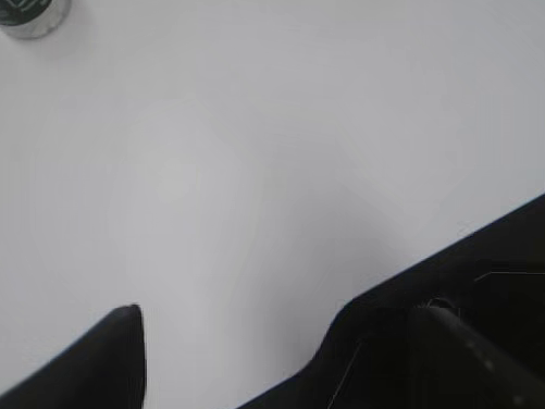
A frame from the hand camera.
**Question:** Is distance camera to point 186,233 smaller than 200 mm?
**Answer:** No.

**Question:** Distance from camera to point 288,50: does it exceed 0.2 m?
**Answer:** Yes.

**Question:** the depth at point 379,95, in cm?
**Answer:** Around 39 cm.

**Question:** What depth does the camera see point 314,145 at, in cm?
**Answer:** Point 314,145 sits about 39 cm away.

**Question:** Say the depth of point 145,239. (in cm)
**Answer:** Roughly 38 cm from the viewpoint.

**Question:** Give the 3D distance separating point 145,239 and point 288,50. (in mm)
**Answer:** About 174 mm, straight-line.

